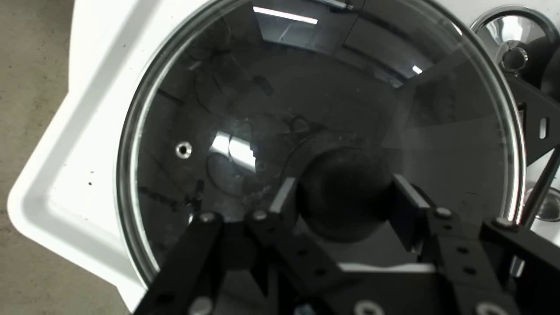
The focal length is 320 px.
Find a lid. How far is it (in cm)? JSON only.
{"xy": [294, 88], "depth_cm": 20.3}
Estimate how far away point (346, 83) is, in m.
0.21
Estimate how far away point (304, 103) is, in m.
0.20
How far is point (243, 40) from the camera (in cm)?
20.0
